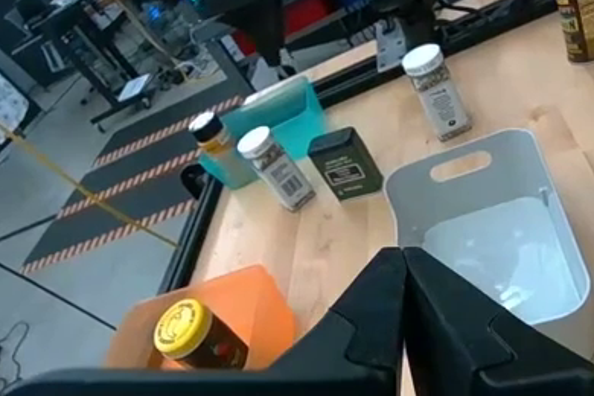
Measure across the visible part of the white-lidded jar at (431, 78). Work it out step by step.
Real span ≈ 11.3 cm
Opposite edges: (417, 47), (456, 135)
Span in the image = √((456 − 417)² + (135 − 47)²) = 96 px
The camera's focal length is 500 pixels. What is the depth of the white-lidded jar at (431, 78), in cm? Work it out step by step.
Distance = focal length × real span ÷ span in the image = 500 × 11.3 ÷ 96 = 58.9 cm
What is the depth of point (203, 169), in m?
0.790
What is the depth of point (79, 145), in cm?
429.8
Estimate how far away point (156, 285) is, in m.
2.198
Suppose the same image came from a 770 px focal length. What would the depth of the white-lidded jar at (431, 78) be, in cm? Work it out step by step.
Distance = focal length × real span ÷ span in the image = 770 × 11.3 ÷ 96 = 90.6 cm
